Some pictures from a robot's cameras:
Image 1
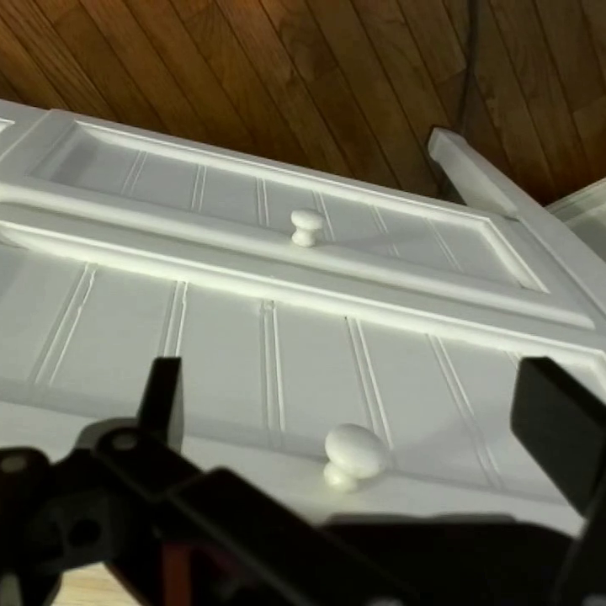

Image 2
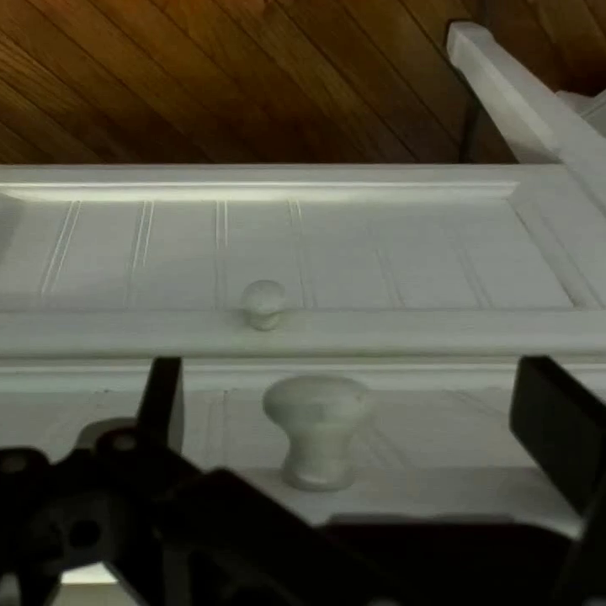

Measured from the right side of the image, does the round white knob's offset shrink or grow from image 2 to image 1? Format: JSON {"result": "shrink"}
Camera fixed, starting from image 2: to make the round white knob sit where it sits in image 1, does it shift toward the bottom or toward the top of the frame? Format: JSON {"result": "toward the bottom"}
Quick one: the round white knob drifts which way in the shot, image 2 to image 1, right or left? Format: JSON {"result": "right"}
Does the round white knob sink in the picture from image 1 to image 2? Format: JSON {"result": "no"}
